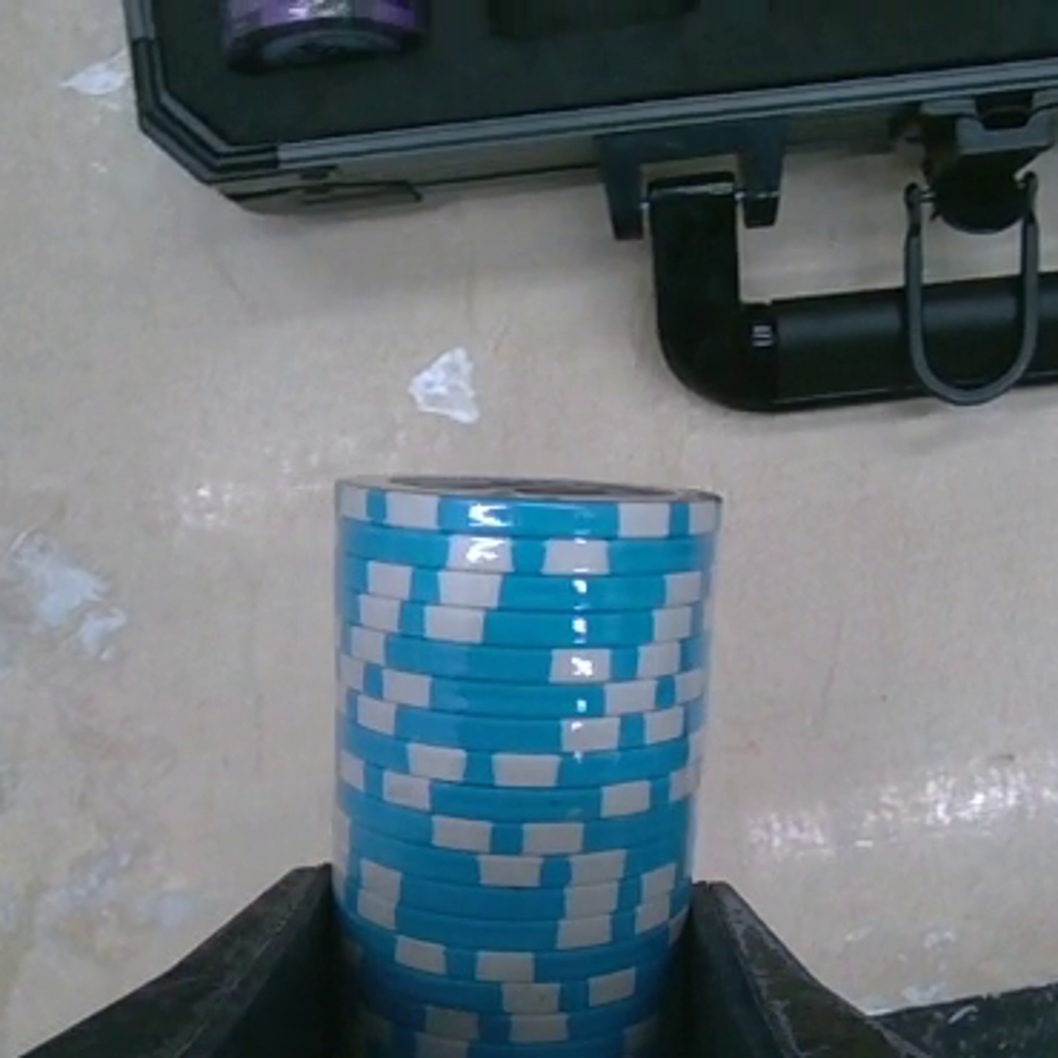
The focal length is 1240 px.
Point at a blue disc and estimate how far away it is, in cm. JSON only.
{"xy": [407, 501], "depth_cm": 11.4}
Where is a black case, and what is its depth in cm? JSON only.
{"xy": [659, 98], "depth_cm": 23.2}
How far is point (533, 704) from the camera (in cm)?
11.6
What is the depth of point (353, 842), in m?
0.129
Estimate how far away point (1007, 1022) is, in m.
0.330
